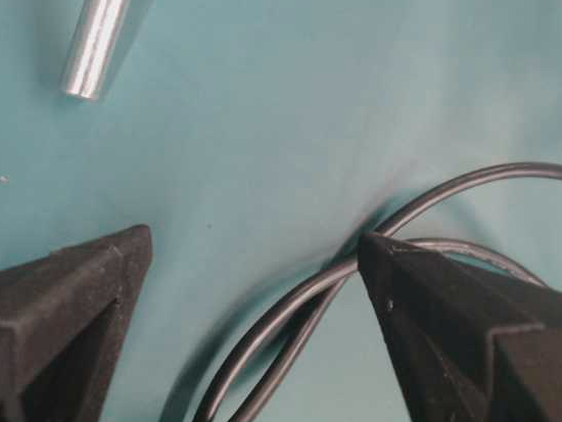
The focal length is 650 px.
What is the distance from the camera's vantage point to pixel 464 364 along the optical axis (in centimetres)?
10.9

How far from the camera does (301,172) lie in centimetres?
21.1

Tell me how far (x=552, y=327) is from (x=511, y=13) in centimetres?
21.7

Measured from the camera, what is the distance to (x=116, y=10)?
170mm

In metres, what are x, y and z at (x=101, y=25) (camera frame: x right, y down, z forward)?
(-0.047, -0.049, 0.168)

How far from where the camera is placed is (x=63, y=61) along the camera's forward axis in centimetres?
17.7

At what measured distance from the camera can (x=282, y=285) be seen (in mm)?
200

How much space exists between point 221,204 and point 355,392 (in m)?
0.074

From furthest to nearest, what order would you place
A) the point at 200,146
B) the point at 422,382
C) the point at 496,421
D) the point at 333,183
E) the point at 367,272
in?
the point at 333,183 → the point at 200,146 → the point at 367,272 → the point at 422,382 → the point at 496,421

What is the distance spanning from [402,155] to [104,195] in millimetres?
109

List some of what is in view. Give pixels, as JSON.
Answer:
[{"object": "thicker dark cable", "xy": [266, 323]}]

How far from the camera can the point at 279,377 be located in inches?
7.28

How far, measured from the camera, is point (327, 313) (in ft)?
0.683

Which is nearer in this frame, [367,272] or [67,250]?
[67,250]

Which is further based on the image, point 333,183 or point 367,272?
point 333,183

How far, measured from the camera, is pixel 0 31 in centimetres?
17.1

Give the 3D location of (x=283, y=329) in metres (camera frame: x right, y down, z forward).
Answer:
(0.001, 0.036, 0.197)

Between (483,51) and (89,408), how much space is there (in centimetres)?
21.2
